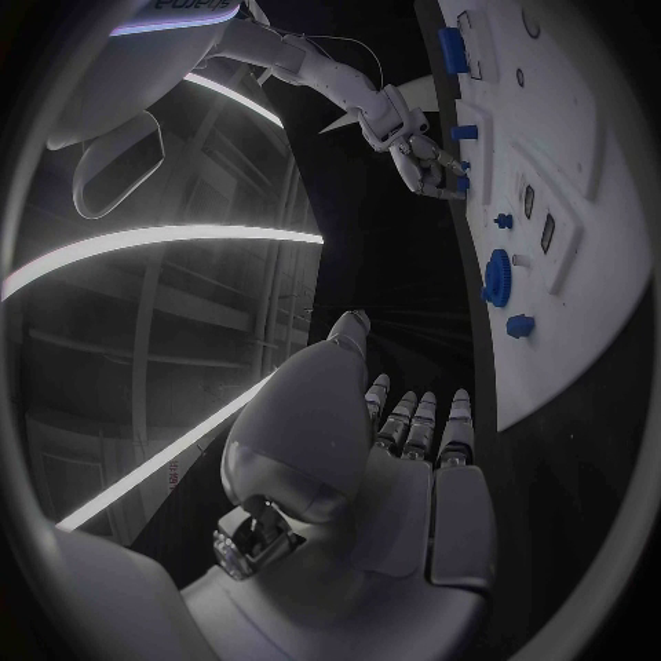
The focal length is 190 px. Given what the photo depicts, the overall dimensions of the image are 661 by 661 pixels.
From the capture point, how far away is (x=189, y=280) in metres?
1.715

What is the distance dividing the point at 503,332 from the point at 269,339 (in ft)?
6.965

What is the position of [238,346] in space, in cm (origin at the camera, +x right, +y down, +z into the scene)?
(-122.4, 14.8, 227.5)

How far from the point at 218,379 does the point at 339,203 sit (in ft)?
7.031

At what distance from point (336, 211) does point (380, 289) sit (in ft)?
2.329

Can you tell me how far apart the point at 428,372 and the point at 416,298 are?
392 mm

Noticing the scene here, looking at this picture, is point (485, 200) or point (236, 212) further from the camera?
point (236, 212)

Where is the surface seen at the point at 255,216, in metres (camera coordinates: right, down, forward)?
(-1.095, -1.295, 2.346)

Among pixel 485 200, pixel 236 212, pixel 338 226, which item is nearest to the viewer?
pixel 485 200

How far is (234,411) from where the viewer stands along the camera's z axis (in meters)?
1.340

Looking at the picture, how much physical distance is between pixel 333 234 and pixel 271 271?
0.929m

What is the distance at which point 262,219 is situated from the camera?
2437mm

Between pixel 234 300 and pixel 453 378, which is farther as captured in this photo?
pixel 234 300

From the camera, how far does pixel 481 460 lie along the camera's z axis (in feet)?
0.662

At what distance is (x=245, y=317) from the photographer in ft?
6.826

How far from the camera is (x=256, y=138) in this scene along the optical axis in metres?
2.141

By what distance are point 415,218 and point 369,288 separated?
545 millimetres

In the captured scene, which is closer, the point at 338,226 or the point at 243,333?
the point at 338,226

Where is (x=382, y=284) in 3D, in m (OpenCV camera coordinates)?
(0.315, -0.248, 1.193)

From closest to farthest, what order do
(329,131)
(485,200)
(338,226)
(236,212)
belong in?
(485,200) < (329,131) < (338,226) < (236,212)

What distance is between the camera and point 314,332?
136.2cm

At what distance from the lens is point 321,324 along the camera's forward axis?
4.437ft

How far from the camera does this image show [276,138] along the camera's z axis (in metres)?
2.390
